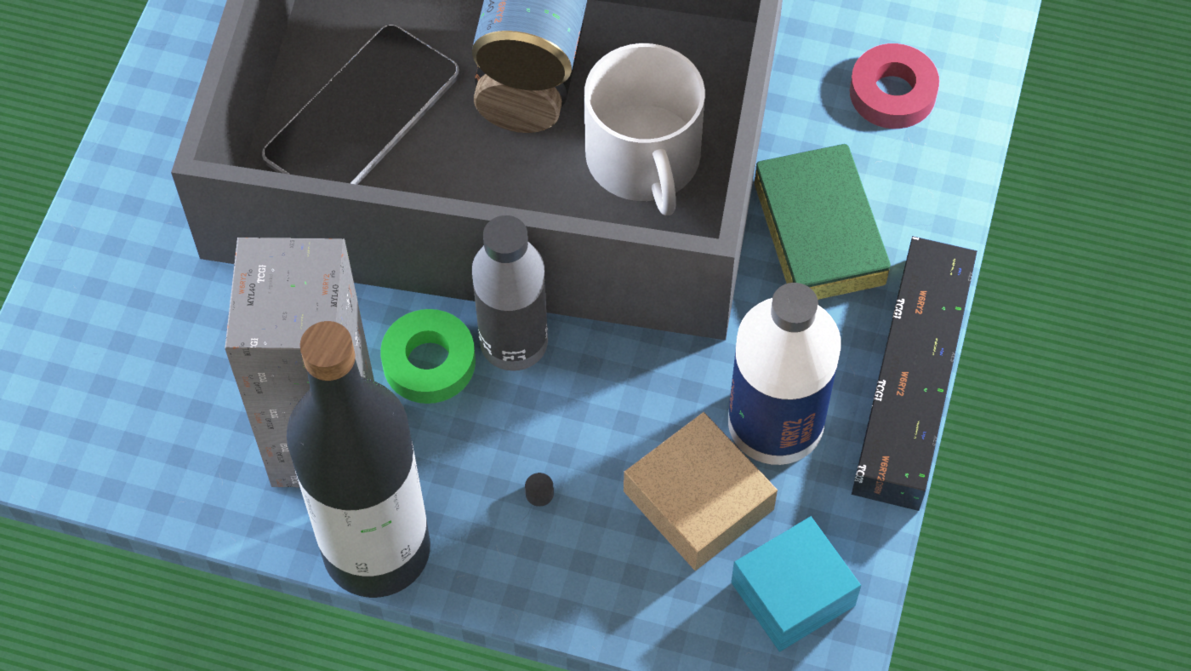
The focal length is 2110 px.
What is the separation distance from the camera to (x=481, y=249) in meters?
1.451

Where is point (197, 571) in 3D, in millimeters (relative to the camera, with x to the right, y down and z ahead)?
(-464, 276, 2464)

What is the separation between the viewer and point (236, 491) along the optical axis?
1.498 metres

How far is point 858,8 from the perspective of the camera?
169.7 cm

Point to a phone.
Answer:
(362,109)

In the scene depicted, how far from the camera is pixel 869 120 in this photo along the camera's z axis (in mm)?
1643

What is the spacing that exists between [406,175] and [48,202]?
1.222 metres

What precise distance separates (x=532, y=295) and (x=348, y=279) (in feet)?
0.473

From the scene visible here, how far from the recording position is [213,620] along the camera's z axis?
243.6cm

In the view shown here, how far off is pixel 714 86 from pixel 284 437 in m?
0.464

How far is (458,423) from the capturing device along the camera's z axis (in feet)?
4.996

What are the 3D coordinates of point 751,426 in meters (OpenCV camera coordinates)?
(0.109, 0.063, 1.468)

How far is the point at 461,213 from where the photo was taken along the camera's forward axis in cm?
146.6

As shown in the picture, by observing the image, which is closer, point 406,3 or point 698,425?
point 698,425

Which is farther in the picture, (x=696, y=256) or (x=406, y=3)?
(x=406, y=3)

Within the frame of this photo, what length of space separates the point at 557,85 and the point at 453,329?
0.209 m

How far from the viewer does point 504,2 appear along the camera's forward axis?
1.522 meters

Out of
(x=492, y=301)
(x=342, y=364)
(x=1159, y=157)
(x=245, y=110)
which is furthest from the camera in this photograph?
(x=1159, y=157)

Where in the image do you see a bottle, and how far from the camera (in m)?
(783, 376), 1.396 m
